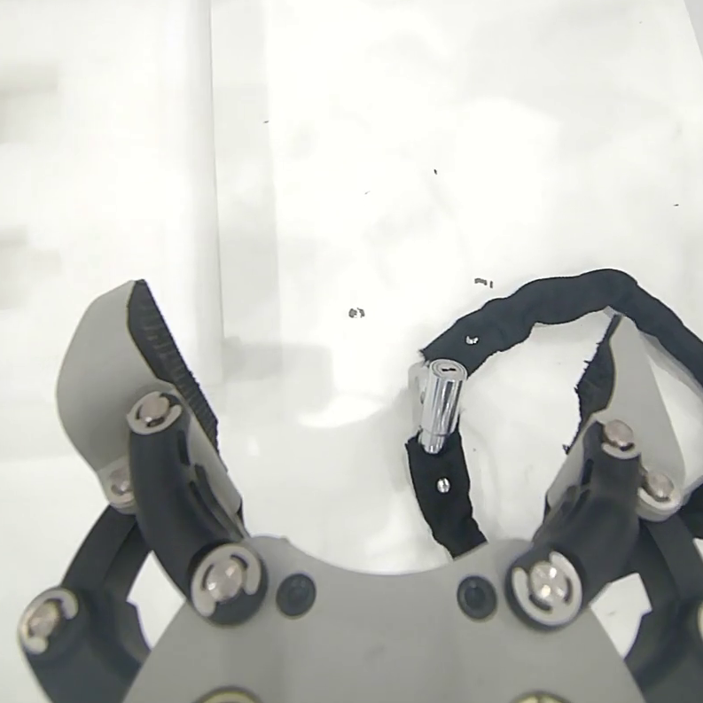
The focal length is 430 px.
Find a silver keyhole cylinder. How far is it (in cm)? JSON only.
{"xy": [441, 398], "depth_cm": 20.7}
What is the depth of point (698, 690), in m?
0.056
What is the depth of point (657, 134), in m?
0.300
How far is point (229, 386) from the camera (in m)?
0.233
